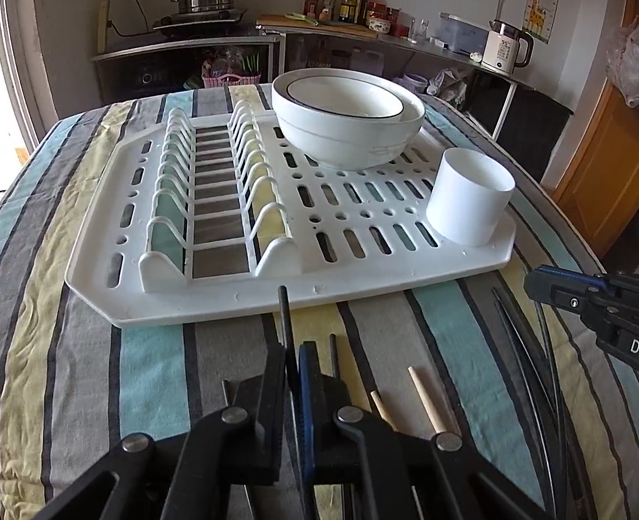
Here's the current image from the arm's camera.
the spot at (x=243, y=41) z-depth: 91.3 cm.
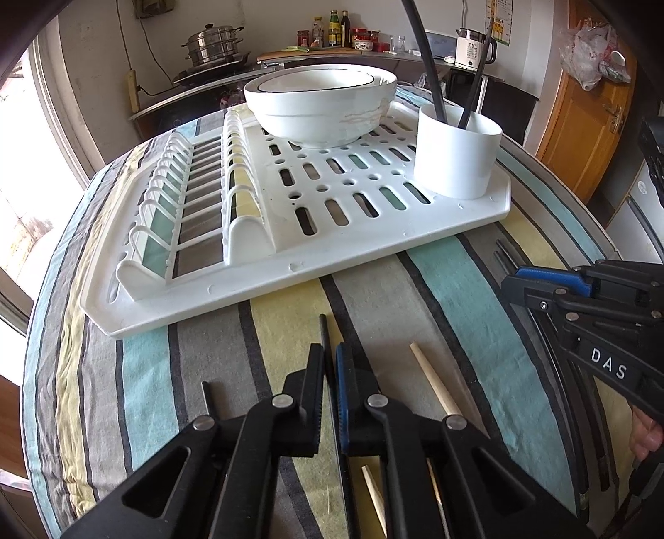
the spot at (x=513, y=425) z-depth: 9.7 cm.
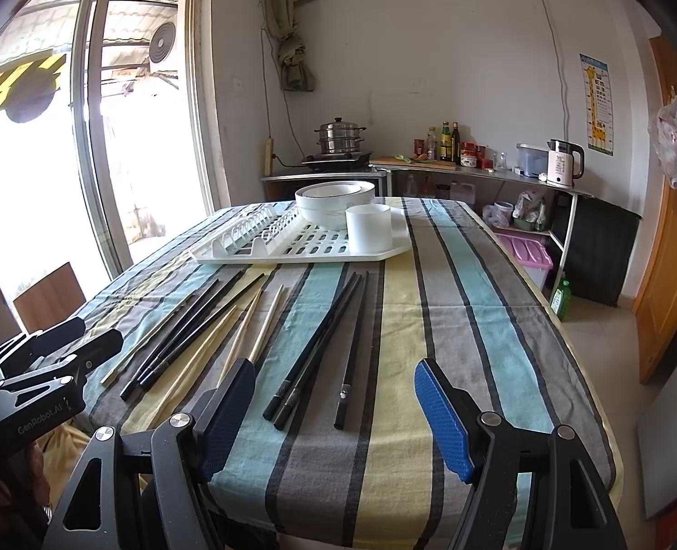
the spot at (x=384, y=141) z-depth: 167.0 cm.
